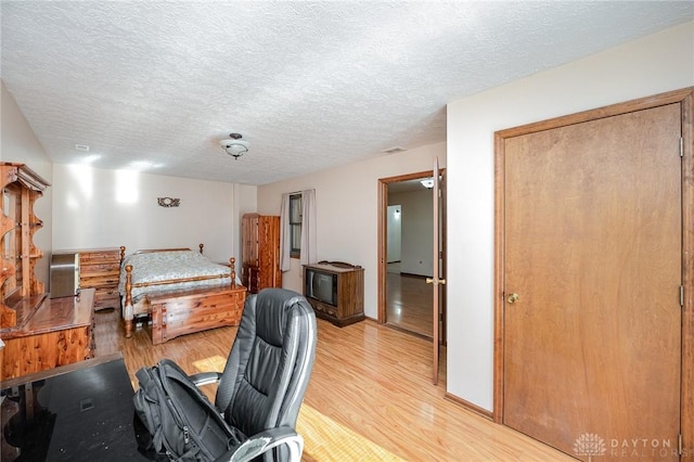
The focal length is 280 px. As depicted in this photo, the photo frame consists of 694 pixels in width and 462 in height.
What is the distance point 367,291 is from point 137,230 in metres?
4.55

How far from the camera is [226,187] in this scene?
253 inches

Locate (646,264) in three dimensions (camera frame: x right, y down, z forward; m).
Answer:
(1.64, 0.18, 1.52)

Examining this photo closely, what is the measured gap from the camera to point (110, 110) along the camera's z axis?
2430mm

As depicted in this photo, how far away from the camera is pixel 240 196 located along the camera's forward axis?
664 cm

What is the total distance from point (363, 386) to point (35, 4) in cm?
316

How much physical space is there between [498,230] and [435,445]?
4.98 ft

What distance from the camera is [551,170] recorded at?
71.9 inches

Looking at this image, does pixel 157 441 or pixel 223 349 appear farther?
pixel 223 349

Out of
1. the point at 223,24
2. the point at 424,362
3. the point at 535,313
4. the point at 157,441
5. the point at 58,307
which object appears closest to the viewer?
the point at 157,441

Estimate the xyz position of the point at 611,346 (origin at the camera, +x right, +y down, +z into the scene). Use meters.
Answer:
(1.53, 0.67, 1.62)

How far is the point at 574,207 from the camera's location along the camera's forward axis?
1741 mm

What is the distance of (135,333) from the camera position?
3660 mm

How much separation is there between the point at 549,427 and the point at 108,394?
246 cm

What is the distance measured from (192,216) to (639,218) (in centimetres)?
664

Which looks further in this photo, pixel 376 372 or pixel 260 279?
pixel 260 279

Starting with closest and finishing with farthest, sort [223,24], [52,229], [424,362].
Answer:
[223,24] → [424,362] → [52,229]

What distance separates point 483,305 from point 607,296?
0.72 m

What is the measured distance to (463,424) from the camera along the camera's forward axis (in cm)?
202

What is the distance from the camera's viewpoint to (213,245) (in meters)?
6.25

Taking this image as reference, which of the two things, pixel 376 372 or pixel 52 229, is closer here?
pixel 376 372

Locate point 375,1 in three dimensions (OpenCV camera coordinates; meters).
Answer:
(0.13, -1.05, 1.28)

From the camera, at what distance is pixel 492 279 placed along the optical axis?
82.0 inches
